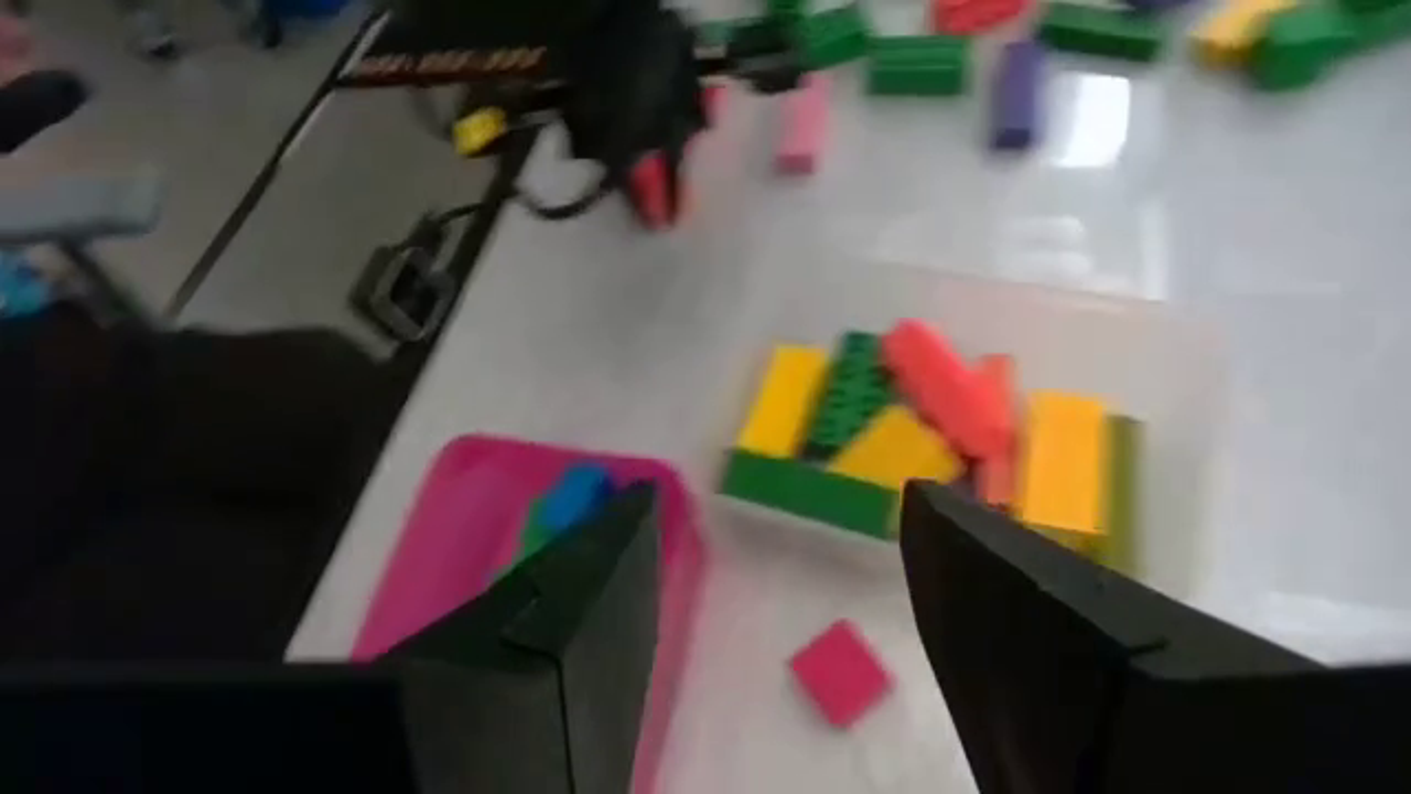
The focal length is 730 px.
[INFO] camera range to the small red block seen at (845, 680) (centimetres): 28
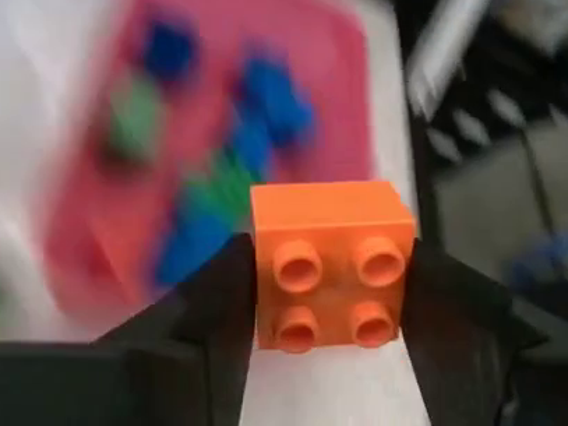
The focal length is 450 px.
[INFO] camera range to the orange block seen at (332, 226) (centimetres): 9
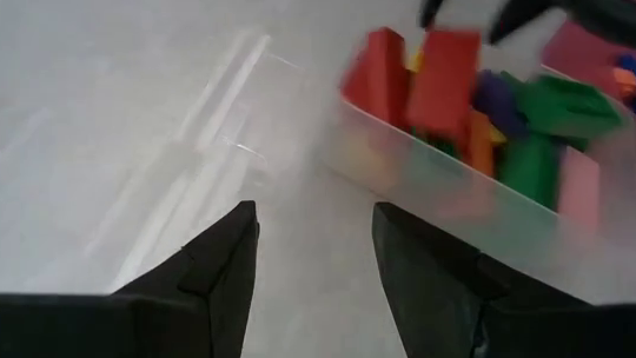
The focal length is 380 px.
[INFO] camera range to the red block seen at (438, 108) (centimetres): 21
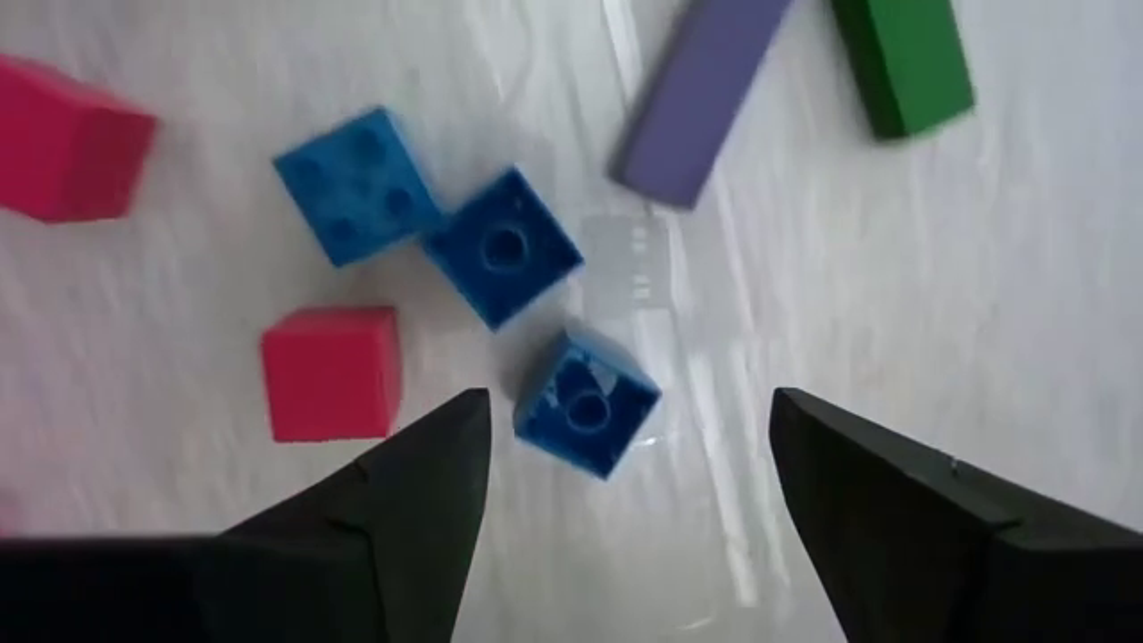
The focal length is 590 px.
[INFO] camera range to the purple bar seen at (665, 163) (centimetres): 17
